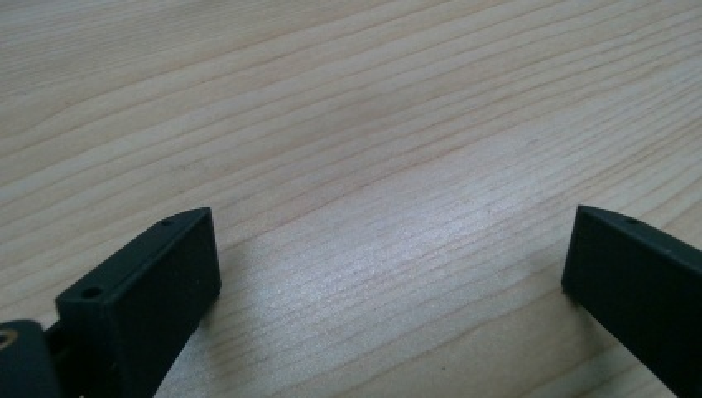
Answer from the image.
- between point (444, 354) and point (315, 173) which is further from camera
- point (315, 173)
- How far away does point (317, 362) sit from the point where this was shot?
- ~115 millimetres
- Nearer to camera: point (464, 269), or point (249, 78)?
- point (464, 269)
- what depth is point (199, 62) at
- ~175 millimetres
- Say how far point (199, 62) is from point (317, 362).
- ~148 millimetres
- Measure point (444, 354) to point (249, 78), straight line.
- ~143 millimetres
- For this image, determine the depth of point (542, 382).
- ~112 millimetres
